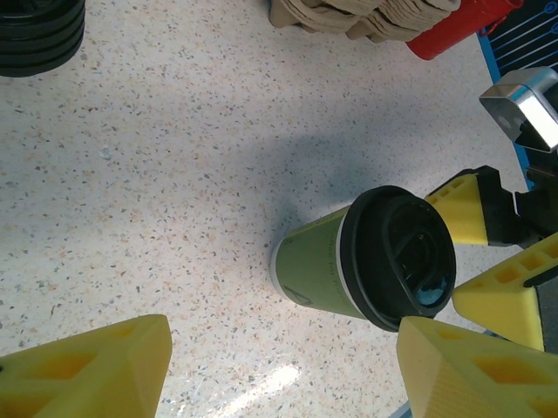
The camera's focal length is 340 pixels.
The 3D distance between the lid at 401,256 and point 193,364 comes to 157 millimeters.
The 3D distance between the cup at 314,262 and point 537,348 comes to 118 millimeters.
The 3D distance between point 72,357 and point 232,177 comes to 217 millimeters.
The 3D distance between point 36,122 and point 385,30 comes to 335 millimeters.
Seen from the camera, of point 184,305 and point 385,30 the further one is point 385,30.
In this image, the depth of the lid at 401,256 is roughly 193 millimeters.
The depth at the cup at 314,262 is 217 millimeters.
